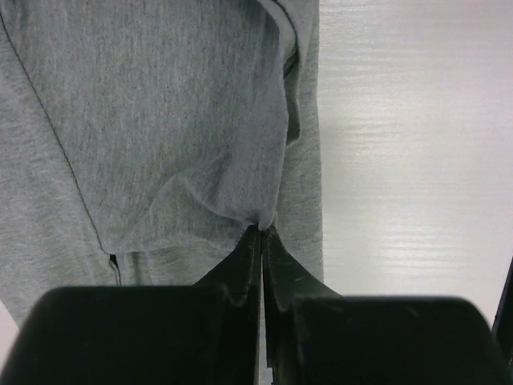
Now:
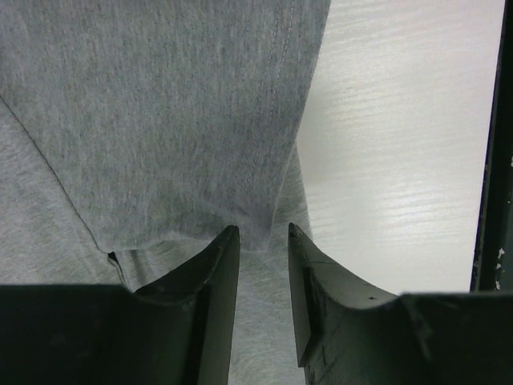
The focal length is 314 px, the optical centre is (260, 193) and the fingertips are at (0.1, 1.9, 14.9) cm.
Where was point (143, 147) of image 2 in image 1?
[164, 149]
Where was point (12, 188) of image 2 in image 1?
[23, 174]
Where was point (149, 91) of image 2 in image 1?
[180, 94]
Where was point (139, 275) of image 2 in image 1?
[137, 283]
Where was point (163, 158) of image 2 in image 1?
[184, 163]
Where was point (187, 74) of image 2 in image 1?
[221, 81]
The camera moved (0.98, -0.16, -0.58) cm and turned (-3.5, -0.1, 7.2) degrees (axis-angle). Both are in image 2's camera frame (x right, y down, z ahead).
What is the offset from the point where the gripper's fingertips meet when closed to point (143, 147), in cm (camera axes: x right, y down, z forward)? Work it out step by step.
Same point in image 1: (164, 149)
Lens distortion: small
With the camera's turn undone = (164, 149) rotated by (3.5, 0.1, -7.2) degrees = (158, 142)
Shift in x = 158 − 143 = 15 px
Pixels from centre = 158 − 260 = -102 px
Depth = (focal length × move right − pixels from centre × move ahead) / shift = (314 × 0.98 − (-102) × (-0.58)) / 15 = (307.72 − 59.16) / 15 = 248.56 / 15 = 16.6 cm
Right of the camera = (x − centre x) × depth / focal length = (143 − 260) × 16.6 / 314 = -6.2 cm
Down from the camera = (y − centre y) × depth / focal length = (147 − 193) × 16.6 / 314 = -2.4 cm
Offset = (right, down, depth) − fingertips = (-6.2, -2.4, 16.6) − (0.1, 1.9, 14.9) = (-6.3, -4.3, 1.7) cm
Between the fingers? no
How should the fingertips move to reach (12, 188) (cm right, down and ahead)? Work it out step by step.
Same point in image 1: (23, 174)
Lens distortion: small
With the camera's turn undone = (23, 174) rotated by (3.5, 0.1, -7.2) degrees = (22, 185)
Shift in x = 22 − 12 = 10 px
Pixels from centre = 22 − 260 = -238 px
Depth = (focal length × move right − pixels from centre × move ahead) / shift = (314 × 0.98 − (-238) × (-0.58)) / 10 = (307.72 − 138.04) / 10 = 169.68 / 10 = 17.0 cm
Right of the camera ≈ -13.6 cm
Down from the camera ≈ -0.2 cm
Offset = (right, down, depth) − fingertips = (-13.6, -0.2, 17.0) − (0.1, 1.9, 14.9) = (-13.7, -2.1, 2.1) cm
Between the fingers? no
